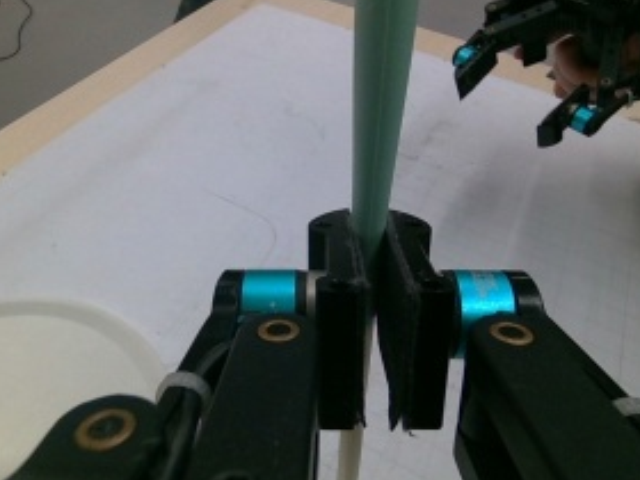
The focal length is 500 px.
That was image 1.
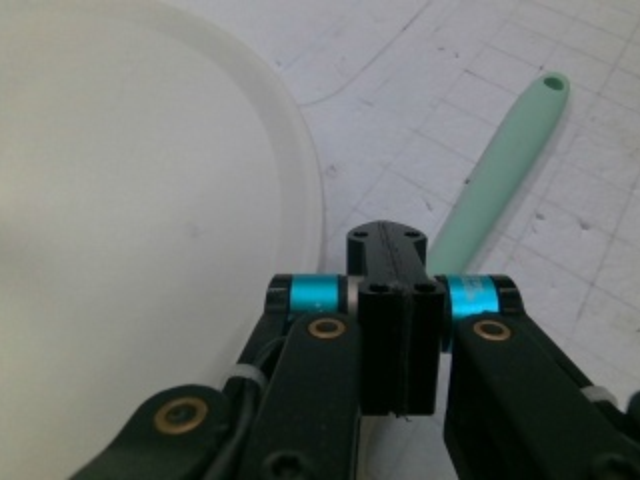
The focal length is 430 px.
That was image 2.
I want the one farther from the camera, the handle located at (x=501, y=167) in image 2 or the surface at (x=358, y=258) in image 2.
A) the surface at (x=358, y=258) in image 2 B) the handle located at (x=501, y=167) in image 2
B
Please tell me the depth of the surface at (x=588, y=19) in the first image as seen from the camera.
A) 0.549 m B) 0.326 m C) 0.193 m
B
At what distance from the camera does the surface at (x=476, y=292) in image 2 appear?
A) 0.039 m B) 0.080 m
B
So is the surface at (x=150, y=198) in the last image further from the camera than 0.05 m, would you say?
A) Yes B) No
A
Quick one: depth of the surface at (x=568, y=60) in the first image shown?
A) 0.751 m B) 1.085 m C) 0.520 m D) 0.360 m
D
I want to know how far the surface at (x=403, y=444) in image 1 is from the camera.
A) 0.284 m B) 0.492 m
A
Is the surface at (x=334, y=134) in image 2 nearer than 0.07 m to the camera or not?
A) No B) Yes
A
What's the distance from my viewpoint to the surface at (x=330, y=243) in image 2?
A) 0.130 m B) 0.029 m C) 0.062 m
A
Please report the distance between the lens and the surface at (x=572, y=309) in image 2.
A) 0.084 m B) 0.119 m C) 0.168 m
B
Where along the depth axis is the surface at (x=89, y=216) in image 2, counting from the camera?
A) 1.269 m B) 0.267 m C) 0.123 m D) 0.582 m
C
